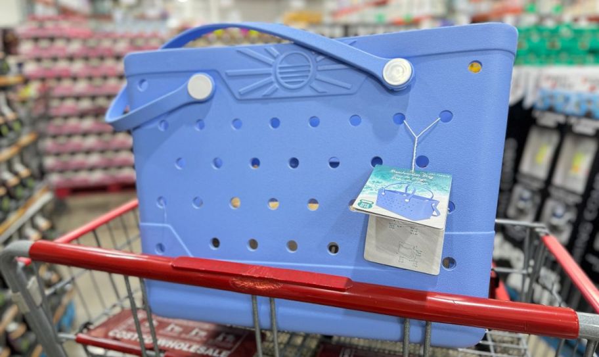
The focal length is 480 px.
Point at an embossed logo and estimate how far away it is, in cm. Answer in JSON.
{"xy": [290, 75], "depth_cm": 53.0}
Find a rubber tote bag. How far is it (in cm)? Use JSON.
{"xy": [313, 161], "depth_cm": 53.8}
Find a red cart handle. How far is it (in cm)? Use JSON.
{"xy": [320, 292], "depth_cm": 49.3}
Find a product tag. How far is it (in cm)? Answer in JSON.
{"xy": [405, 217], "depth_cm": 44.7}
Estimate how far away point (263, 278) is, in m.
0.51
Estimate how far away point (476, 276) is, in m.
0.50
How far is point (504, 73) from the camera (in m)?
0.47
